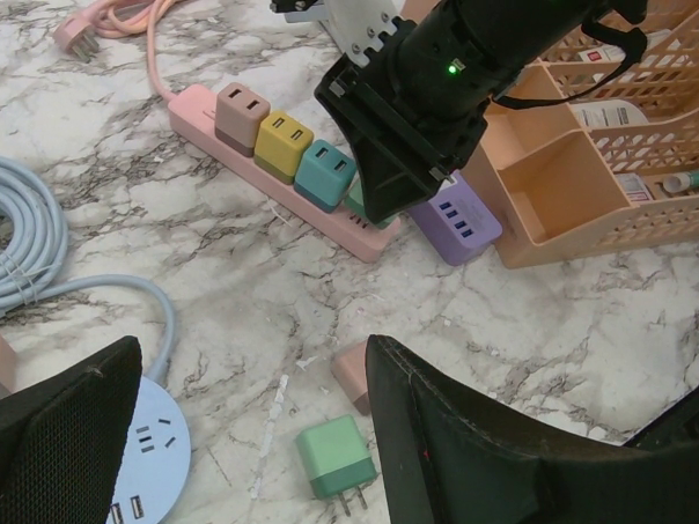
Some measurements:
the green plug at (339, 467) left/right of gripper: right
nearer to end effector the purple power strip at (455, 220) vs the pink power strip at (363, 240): the pink power strip
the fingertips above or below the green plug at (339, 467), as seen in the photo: above
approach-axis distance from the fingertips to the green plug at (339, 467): 3.6 centimetres
